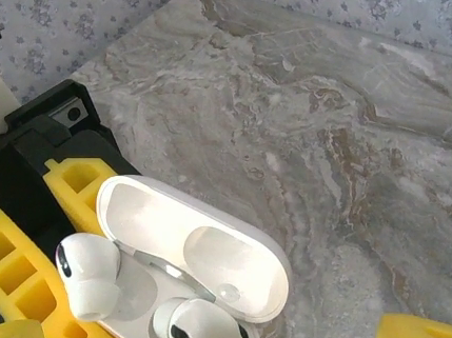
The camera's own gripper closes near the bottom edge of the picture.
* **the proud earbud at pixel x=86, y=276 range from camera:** 11 cm
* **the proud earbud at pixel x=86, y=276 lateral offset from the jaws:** 3 cm to the left
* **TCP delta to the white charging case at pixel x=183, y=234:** 1 cm to the left; 1 cm up; 2 cm forward
